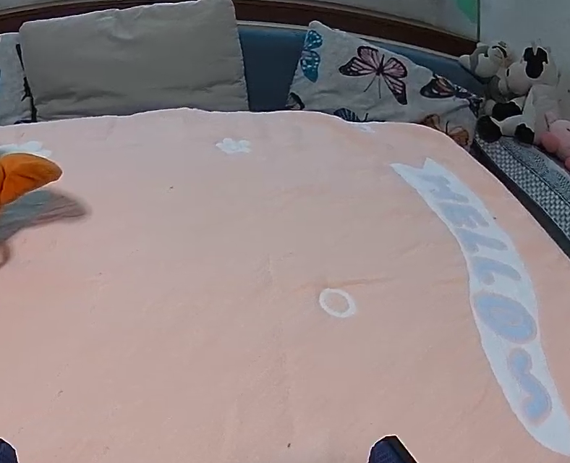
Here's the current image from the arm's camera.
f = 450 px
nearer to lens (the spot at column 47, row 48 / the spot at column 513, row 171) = The spot at column 47, row 48.
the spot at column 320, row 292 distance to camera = 30.1 cm.
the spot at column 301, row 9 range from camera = 147.6 cm.
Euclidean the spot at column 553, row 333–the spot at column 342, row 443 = 22.1 cm.
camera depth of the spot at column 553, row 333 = 30.9 cm.
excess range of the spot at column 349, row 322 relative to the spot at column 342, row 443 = 7.8 cm.
